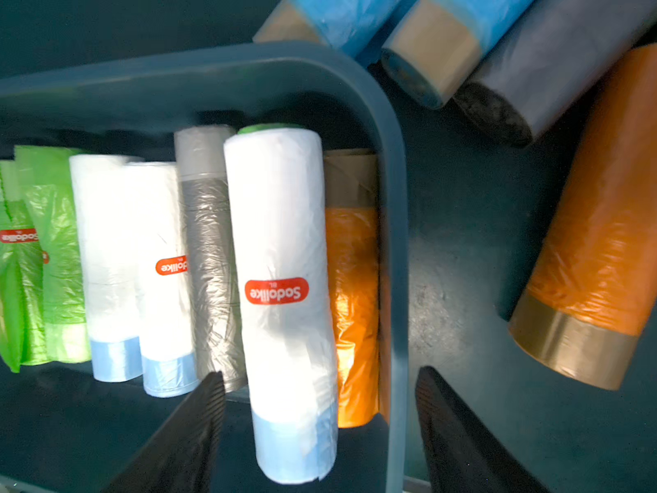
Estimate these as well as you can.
(1) Required end-effector translation to the loose orange roll located at x=618, y=214?
(A) 139 mm right, 39 mm down and 58 mm forward
(B) 139 mm left, 39 mm down and 58 mm forward
(C) 139 mm left, 39 mm up and 58 mm forward
(D) 139 mm right, 39 mm up and 58 mm forward
Solution: D
(2) Distance-wise, which is closer to the fingertips: the grey roll located at x=208, y=256 or the storage box located at x=396, y=222?
(A) the grey roll
(B) the storage box
Solution: B
